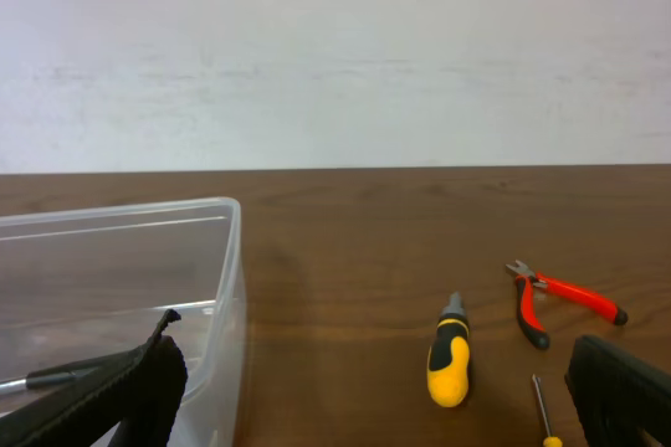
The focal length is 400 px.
Is the yellow-handled screwdriver located at (449, 352) to the gripper's left or to its right?
Right.
Project the fingertip-to-yellow-handled screwdriver located at (449, 352) vector onto the approach axis: how long is it?
140 millimetres.
